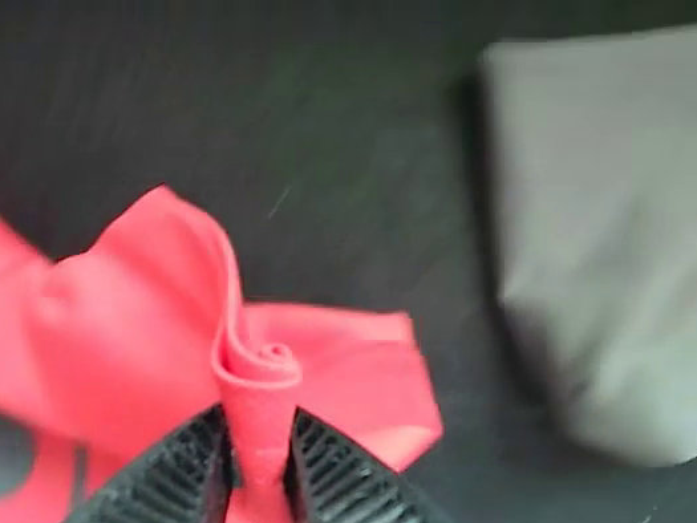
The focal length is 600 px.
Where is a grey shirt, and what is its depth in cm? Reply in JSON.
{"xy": [598, 226], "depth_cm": 22.1}
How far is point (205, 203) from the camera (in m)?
0.23
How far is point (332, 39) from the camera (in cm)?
23.9
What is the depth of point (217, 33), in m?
0.23
